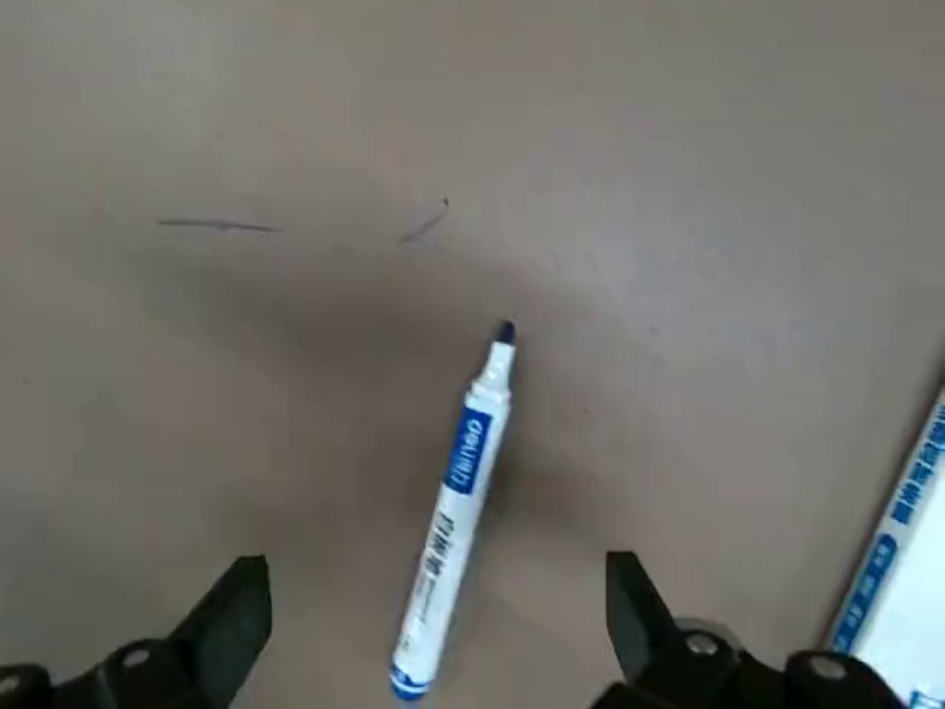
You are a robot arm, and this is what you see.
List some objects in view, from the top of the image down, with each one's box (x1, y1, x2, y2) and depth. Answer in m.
1. white whiteboard marker: [390, 321, 515, 700], 0.187 m
2. white and blue box: [830, 390, 945, 708], 0.182 m

